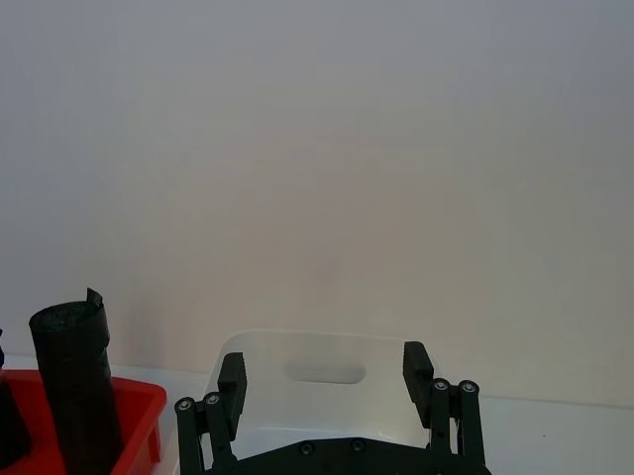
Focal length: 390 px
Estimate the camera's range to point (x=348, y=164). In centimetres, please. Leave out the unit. 36.6
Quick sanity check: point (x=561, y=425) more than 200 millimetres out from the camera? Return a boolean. True
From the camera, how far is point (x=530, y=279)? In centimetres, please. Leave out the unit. 40.8
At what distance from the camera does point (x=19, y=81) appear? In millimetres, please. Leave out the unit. 346
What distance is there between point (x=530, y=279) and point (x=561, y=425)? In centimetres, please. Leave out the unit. 18.5
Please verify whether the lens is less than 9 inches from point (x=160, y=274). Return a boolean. False
